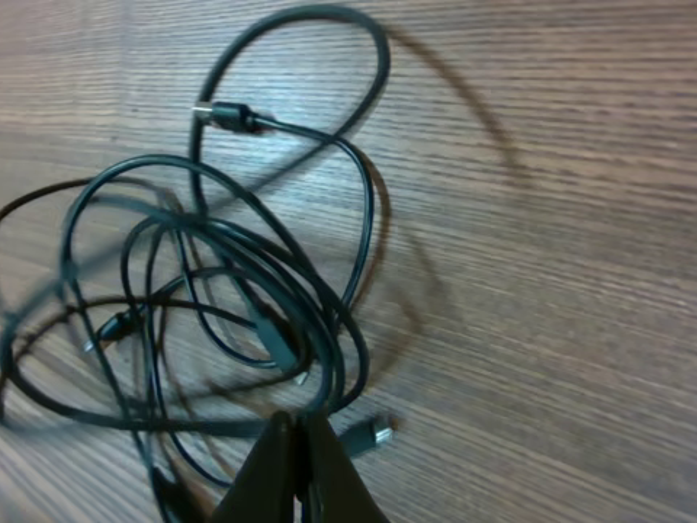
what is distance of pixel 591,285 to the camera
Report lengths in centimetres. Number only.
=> 15.2
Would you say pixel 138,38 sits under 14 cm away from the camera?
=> no
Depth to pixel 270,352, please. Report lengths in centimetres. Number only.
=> 19.3
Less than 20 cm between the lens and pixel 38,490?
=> no
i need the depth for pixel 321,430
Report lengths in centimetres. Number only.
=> 8.1
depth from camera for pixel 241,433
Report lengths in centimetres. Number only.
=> 21.0
